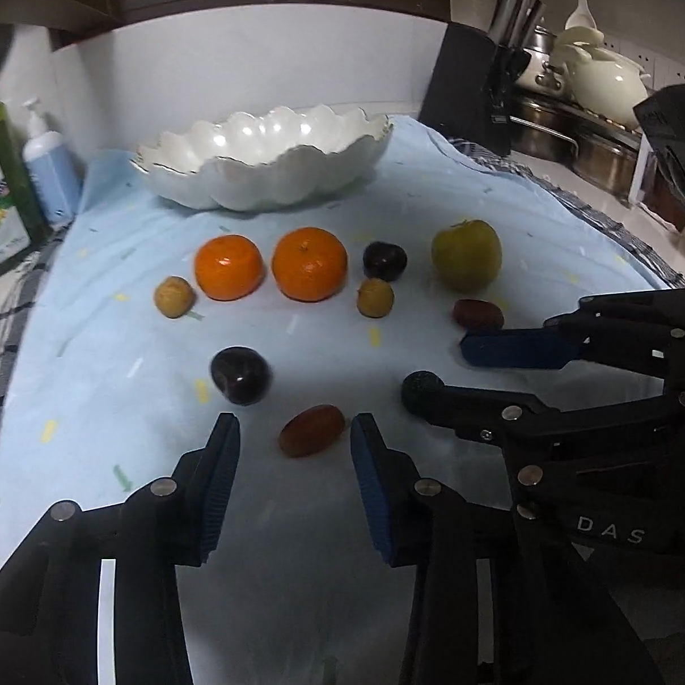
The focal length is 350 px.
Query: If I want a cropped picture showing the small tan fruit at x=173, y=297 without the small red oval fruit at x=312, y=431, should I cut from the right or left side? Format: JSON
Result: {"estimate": "right"}
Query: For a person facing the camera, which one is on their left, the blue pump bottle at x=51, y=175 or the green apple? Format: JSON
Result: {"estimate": "the green apple"}
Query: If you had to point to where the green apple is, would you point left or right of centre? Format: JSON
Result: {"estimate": "right"}
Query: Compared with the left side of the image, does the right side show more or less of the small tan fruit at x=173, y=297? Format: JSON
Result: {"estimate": "less"}
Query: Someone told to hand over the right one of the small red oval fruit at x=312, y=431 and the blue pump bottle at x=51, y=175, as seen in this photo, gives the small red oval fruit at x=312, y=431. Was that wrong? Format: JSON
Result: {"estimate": "no"}
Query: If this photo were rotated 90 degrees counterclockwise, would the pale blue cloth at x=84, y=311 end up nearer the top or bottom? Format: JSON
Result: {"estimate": "bottom"}
